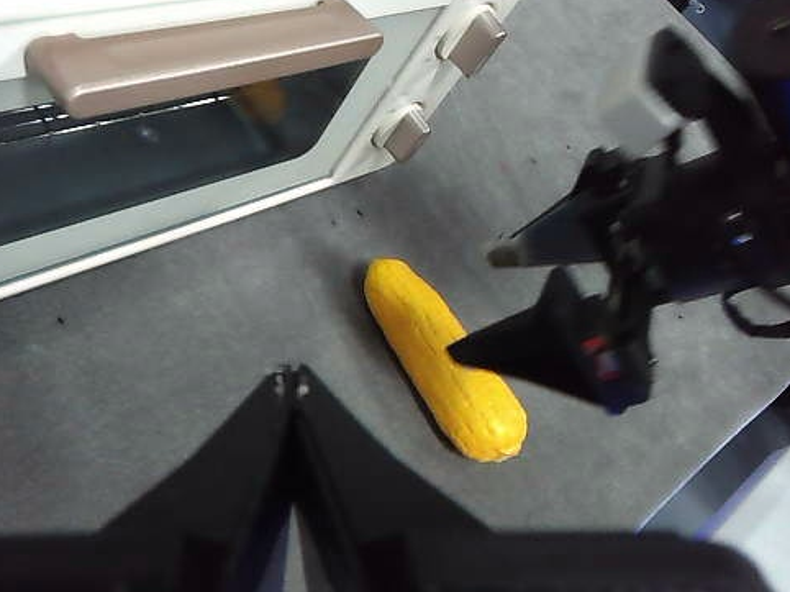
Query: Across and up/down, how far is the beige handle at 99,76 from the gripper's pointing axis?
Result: 5.8cm to the left, 3.9cm up
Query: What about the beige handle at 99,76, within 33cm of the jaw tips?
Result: yep
